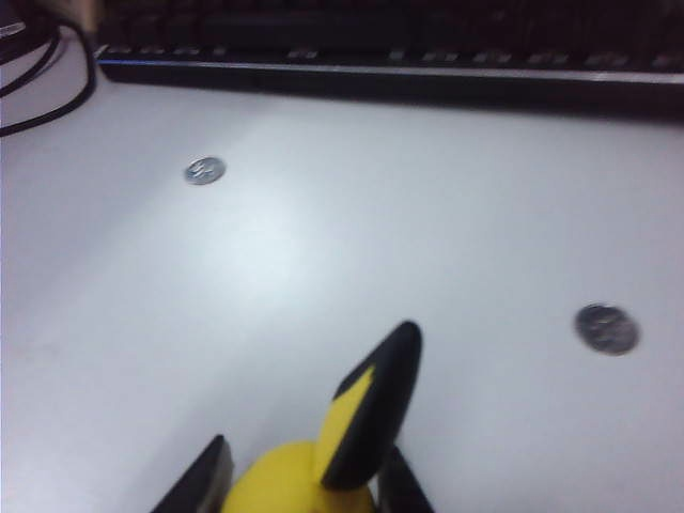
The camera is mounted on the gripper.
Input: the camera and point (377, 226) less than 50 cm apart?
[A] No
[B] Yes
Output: [B] Yes
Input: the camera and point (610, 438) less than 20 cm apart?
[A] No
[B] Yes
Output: [B] Yes
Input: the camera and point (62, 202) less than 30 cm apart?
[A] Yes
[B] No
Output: [A] Yes
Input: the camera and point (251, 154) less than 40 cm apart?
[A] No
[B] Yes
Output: [B] Yes
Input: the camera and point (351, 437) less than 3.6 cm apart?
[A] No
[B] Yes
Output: [A] No
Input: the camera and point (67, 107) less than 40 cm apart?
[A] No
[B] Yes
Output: [B] Yes
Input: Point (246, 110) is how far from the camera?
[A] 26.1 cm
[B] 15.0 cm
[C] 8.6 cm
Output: [A] 26.1 cm
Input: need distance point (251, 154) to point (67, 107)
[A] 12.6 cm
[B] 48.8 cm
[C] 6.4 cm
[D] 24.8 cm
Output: [A] 12.6 cm
